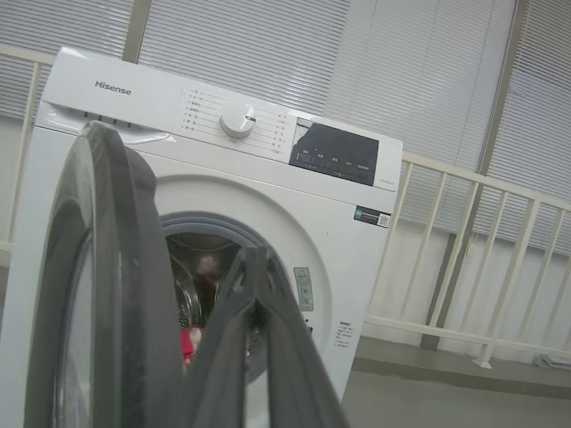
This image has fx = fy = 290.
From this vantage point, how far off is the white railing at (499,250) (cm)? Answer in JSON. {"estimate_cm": 148}
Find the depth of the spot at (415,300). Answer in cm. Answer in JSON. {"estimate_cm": 146}
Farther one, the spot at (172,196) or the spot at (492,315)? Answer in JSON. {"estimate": "spot at (492,315)"}
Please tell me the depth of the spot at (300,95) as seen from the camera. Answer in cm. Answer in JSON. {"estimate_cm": 128}
